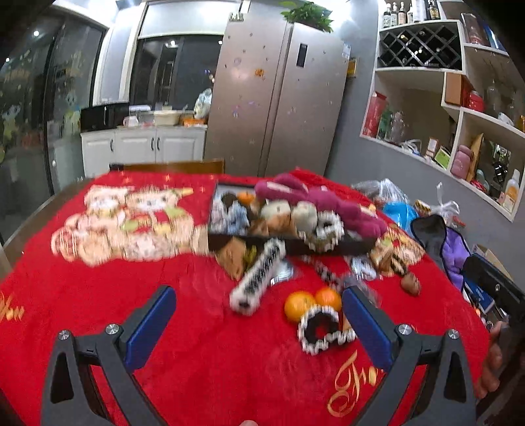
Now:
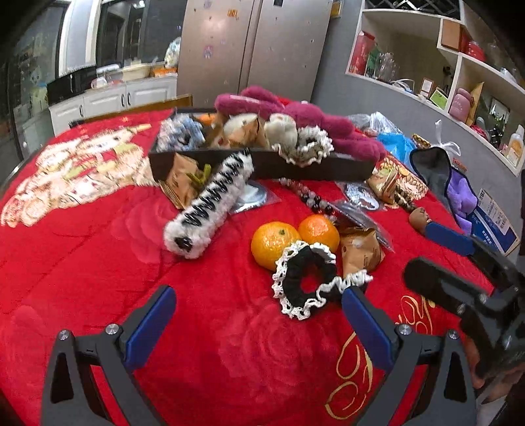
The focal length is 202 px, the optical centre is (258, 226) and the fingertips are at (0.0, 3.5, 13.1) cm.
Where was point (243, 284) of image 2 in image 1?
[279, 331]
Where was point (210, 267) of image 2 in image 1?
[258, 320]
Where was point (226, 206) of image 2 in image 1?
[267, 279]
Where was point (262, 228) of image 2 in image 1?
[291, 296]
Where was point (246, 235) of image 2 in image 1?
[280, 299]
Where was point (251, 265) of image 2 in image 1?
[283, 320]
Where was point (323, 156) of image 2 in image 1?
[336, 243]
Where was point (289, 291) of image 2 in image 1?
[307, 337]
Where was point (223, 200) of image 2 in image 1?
[267, 275]
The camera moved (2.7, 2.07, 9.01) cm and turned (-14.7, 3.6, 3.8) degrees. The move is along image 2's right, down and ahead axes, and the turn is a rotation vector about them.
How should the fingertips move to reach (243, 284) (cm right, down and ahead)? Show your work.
Match in image 1: (279, 331)
Lens distortion: too large to triangulate
Depth: about 14.0 cm
Right of the camera: about -1.1 cm
Down from the camera: about 4.2 cm
Offset = (right, down, depth) - fingertips = (-1.1, 4.2, 14.0) - (0.0, 3.5, 13.1) = (-1.1, 0.7, 0.9) cm
Would closing now pinch that exact spot? maybe
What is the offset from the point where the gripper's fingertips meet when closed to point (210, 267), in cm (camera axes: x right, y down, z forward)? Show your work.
Match in image 1: (258, 320)
Lens distortion: small
With the camera's turn undone = (258, 320) rotated by (14.7, -3.6, -3.8) degrees = (250, 263)
Disparity in x = 250 - 210 = 40 px
Pixels from centre = 250 - 258 = -8 px
Depth = (focal length * move right - pixels from centre * move ahead) / disparity = (202 * 2.7 - (-8) * 9.01) / 40 = (545.4 - (-72.08)) / 40 = 617.48 / 40 = 15.4 cm
Right of the camera: about -3.7 cm
Down from the camera: about 3.3 cm
Offset = (right, down, depth) - fingertips = (-3.7, 3.3, 15.4) - (0.0, 3.5, 13.1) = (-3.7, -0.2, 2.3) cm
Would closing now pinch that exact spot? no
